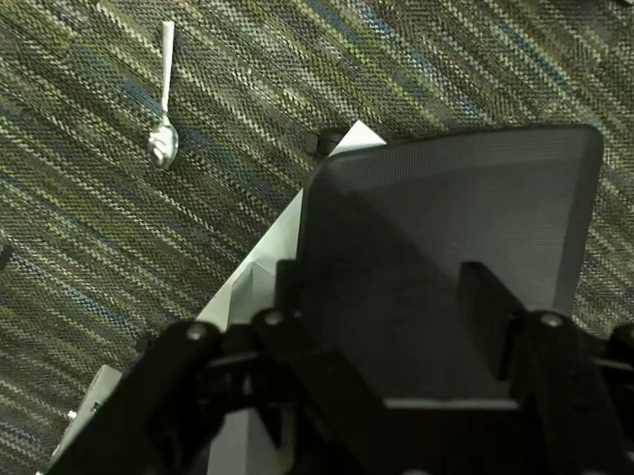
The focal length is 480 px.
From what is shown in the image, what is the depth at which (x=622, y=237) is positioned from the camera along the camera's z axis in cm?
86.5

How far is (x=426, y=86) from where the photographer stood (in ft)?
2.473

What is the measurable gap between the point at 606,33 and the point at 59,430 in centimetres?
117.5

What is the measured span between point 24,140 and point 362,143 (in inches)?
20.77

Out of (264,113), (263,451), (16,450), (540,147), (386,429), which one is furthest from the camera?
(16,450)

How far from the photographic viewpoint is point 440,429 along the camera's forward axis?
0.089 m

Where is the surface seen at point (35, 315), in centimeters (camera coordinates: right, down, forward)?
(-50.2, 13.9, 84.2)

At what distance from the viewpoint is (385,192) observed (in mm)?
643

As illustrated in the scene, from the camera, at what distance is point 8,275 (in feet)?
2.669

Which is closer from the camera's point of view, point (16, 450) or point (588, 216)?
point (588, 216)

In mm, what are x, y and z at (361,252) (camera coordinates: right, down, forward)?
(60, 20, 660)

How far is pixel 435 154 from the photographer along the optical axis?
2.129 feet

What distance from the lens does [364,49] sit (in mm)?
728

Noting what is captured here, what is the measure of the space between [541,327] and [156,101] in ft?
2.376

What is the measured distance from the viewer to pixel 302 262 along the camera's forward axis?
657 millimetres

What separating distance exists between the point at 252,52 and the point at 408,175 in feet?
0.986

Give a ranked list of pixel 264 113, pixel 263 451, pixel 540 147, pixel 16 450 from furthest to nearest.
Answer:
pixel 16 450, pixel 264 113, pixel 540 147, pixel 263 451

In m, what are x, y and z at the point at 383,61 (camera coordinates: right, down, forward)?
(0.100, -0.266, 0.736)

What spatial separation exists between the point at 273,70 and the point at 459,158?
0.997 feet

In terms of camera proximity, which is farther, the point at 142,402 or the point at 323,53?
the point at 323,53

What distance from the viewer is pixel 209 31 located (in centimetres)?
70.6

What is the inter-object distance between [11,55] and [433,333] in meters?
0.750

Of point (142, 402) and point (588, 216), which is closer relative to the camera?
point (142, 402)
